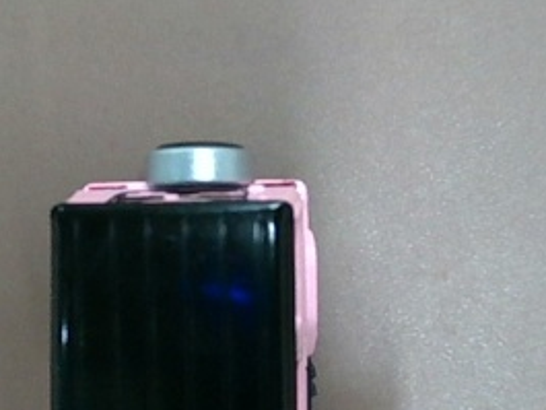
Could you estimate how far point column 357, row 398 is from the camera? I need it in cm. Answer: 18.5 cm
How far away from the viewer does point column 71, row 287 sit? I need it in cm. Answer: 13.3 cm
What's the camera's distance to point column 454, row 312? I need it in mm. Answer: 186 mm
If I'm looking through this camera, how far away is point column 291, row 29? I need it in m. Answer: 0.188 m
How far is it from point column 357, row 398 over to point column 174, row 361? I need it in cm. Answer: 6.6 cm
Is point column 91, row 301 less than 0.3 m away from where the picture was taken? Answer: yes
